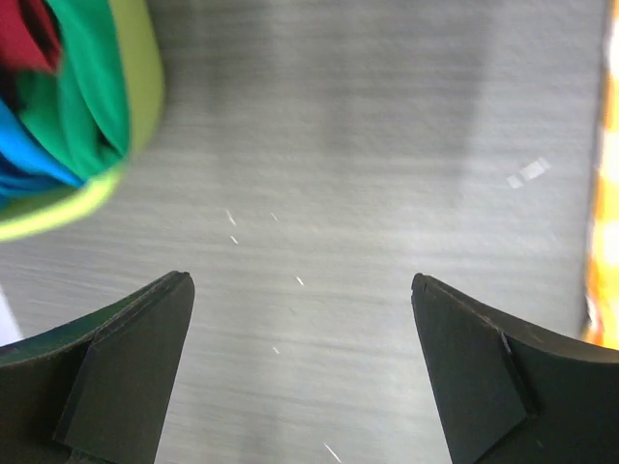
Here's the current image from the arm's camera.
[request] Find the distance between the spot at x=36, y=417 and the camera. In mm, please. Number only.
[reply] 63
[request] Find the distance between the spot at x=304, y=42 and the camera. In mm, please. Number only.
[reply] 205
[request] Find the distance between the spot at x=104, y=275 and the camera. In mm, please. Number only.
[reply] 321
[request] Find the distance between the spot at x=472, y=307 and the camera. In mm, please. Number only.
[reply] 102
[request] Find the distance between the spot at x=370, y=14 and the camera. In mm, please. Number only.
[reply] 192
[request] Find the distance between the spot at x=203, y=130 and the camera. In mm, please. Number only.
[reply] 241
